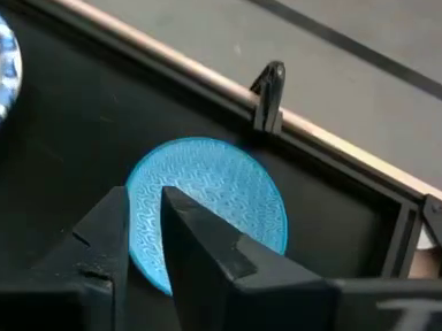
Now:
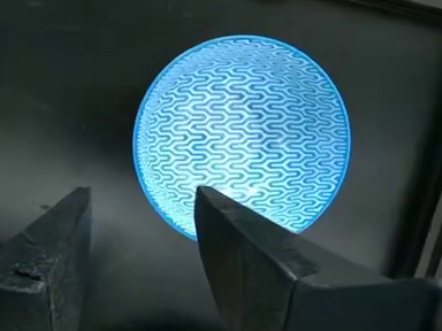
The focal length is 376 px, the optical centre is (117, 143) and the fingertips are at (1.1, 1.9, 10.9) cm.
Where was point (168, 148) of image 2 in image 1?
[147, 219]
